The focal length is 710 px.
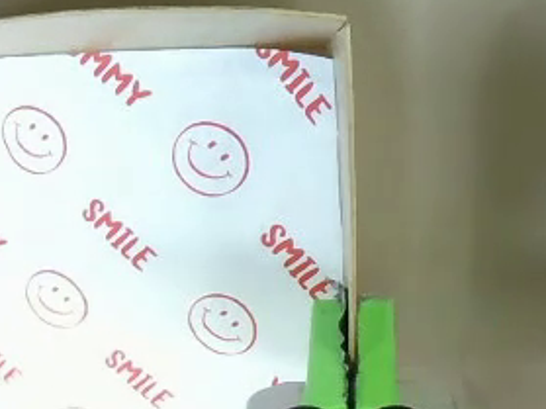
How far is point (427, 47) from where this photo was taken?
139mm

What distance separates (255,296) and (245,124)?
40 millimetres

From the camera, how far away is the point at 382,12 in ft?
0.45

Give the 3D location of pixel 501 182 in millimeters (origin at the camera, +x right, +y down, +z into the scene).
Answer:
(49, -4, 147)

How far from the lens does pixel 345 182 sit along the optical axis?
142 millimetres

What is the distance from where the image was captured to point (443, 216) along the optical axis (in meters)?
0.15

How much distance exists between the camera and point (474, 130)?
0.14m

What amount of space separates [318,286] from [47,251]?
0.07 m

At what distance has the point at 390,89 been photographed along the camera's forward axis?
14.4 centimetres

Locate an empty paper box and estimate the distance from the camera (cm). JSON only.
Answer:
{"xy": [339, 153], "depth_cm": 14.4}

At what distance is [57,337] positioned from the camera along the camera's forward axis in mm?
177

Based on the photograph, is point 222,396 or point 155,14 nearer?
point 155,14

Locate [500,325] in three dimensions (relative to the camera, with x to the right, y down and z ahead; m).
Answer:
(0.053, 0.029, 0.160)

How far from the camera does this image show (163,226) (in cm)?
15.8

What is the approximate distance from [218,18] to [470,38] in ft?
0.17
